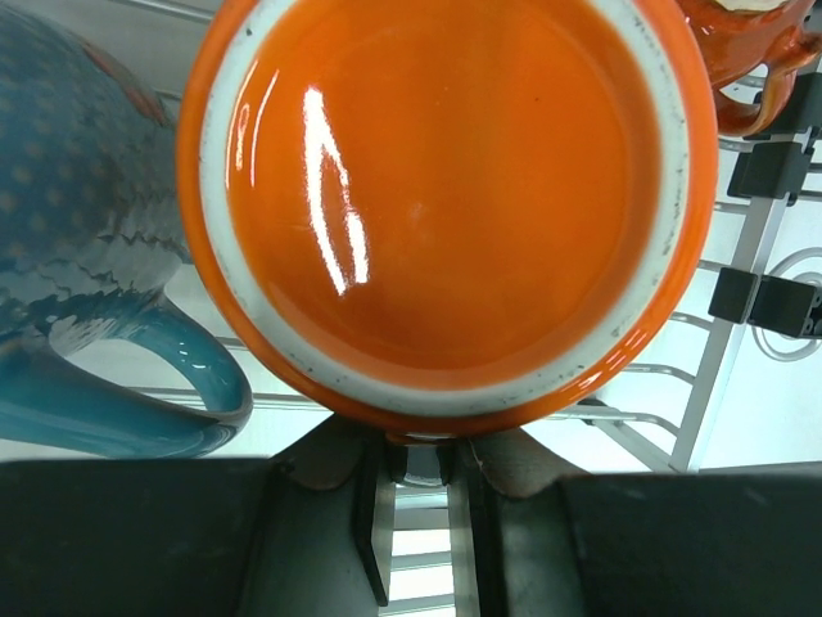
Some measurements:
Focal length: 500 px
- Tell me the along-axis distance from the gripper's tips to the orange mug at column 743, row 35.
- The orange mug at column 743, row 35: 48 millimeters.
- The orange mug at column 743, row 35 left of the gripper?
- no
